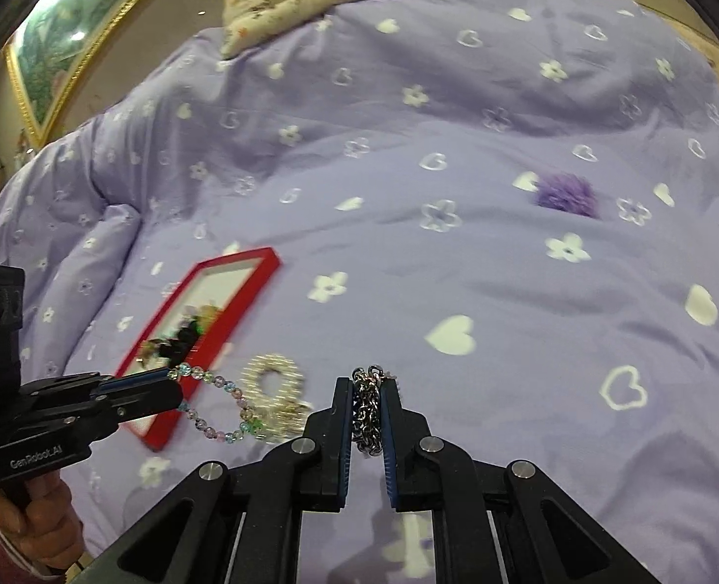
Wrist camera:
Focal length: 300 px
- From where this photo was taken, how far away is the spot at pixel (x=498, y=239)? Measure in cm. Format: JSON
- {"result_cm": 27.5}
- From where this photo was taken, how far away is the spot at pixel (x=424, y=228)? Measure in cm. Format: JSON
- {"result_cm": 32.6}
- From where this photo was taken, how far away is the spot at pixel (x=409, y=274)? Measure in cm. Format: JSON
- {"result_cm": 28.9}
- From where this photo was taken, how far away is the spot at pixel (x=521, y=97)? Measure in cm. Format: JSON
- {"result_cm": 35.0}
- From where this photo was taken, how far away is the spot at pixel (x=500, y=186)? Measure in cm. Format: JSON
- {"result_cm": 34.5}
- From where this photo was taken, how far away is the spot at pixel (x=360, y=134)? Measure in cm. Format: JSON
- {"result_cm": 49.1}
